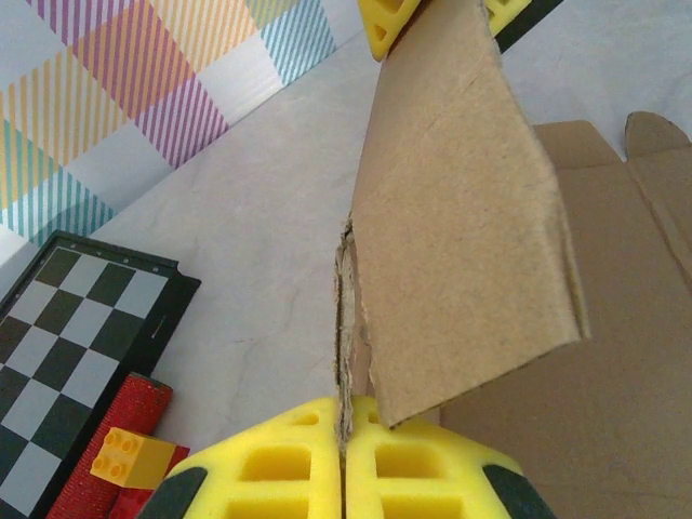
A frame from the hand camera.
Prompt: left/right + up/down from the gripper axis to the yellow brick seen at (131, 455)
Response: 143 millimeters to the left, then 174 millimeters down

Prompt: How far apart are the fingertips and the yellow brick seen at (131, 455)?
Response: 262 millimeters

